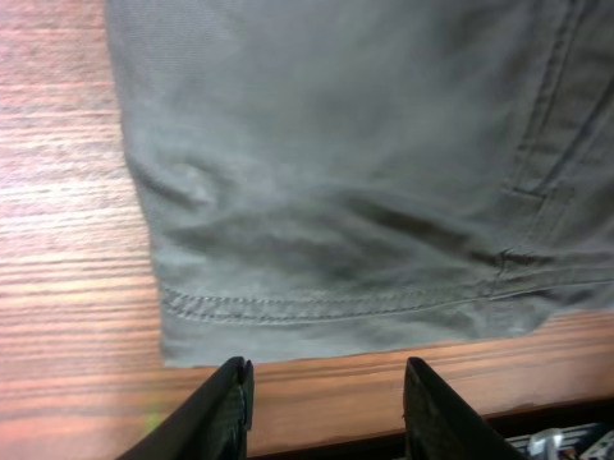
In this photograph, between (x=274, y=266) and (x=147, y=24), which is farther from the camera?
(x=274, y=266)

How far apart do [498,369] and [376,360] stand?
0.347 feet

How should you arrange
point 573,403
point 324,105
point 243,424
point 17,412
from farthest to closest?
point 573,403 > point 17,412 > point 324,105 > point 243,424

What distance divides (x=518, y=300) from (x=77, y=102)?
0.222 meters

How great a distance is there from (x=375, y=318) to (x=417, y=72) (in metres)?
0.120

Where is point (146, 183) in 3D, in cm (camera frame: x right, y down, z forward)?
(-5.5, -1.6, 14.6)

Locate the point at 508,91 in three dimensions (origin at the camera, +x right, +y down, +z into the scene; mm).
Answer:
(74, -51, 147)

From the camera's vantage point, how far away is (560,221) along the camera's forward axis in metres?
0.191

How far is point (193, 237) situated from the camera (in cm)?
16.4

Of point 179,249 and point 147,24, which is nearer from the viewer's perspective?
point 147,24

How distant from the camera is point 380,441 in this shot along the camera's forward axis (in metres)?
0.346

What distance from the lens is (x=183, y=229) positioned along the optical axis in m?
0.160

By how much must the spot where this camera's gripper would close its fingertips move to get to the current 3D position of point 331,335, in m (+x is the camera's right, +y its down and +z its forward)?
(0.008, 0.018, 0.109)

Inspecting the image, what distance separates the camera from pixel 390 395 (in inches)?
11.71

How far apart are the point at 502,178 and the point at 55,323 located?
0.688 feet

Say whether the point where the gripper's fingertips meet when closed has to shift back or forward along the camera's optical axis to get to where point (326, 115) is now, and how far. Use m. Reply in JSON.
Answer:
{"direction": "forward", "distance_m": 0.046}

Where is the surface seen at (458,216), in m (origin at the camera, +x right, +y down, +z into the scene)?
(0.068, -0.006, 0.182)

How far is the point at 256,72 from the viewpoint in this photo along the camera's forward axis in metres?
0.128

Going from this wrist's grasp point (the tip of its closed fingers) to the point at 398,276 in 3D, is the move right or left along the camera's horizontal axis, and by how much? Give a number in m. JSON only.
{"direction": "right", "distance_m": 0.039}

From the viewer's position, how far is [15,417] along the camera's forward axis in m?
0.241

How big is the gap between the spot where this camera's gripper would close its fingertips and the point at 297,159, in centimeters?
8.2

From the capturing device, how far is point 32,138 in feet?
0.448

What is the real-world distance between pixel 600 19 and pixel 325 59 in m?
0.096

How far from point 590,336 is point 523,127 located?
0.698ft

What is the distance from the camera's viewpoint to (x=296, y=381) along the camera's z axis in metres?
0.262

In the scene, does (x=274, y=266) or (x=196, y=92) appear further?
(x=274, y=266)

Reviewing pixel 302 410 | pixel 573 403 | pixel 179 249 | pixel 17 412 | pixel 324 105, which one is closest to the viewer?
pixel 324 105
